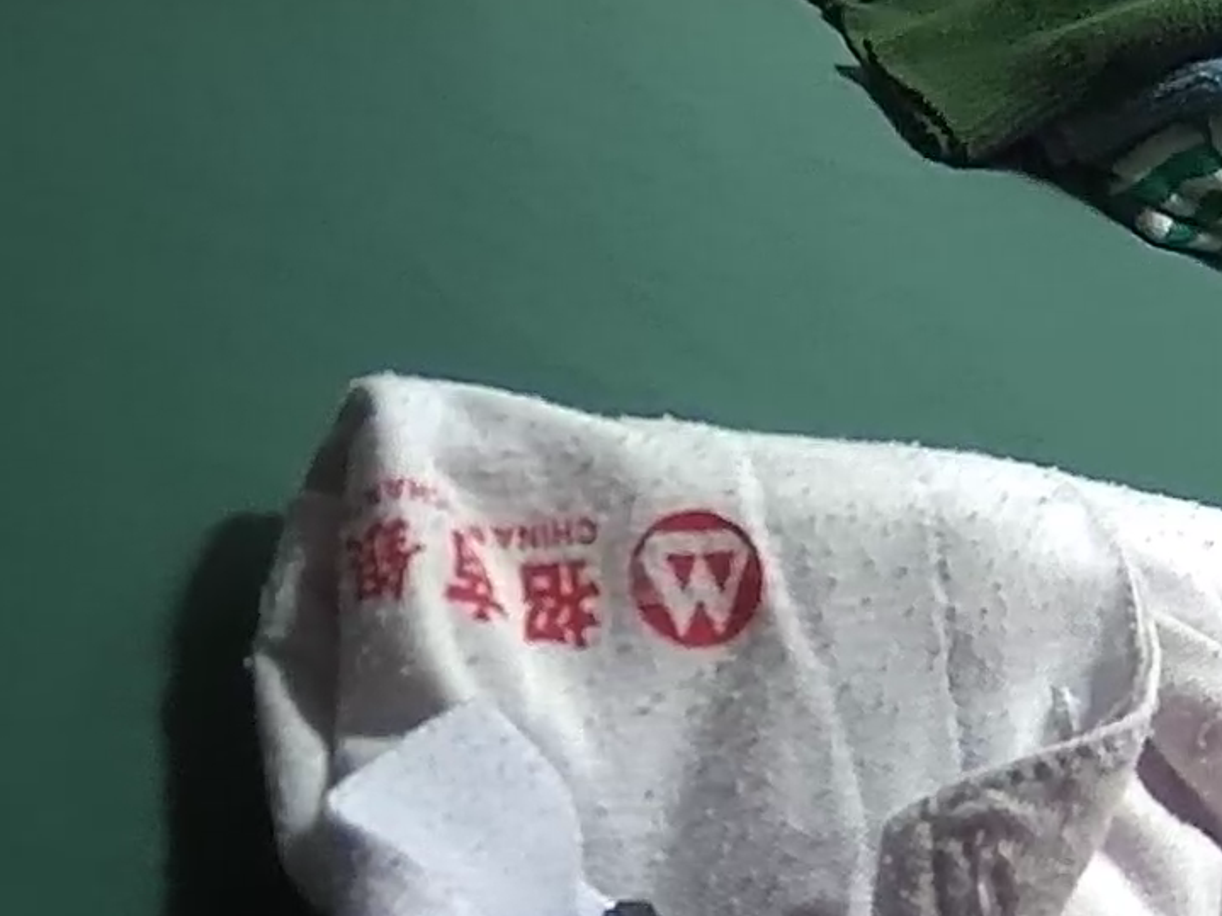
A gripper closing on the round red logo at x=694, y=561 needs an opening of about 19 mm.
The depth of the round red logo at x=694, y=561 is 174 mm.
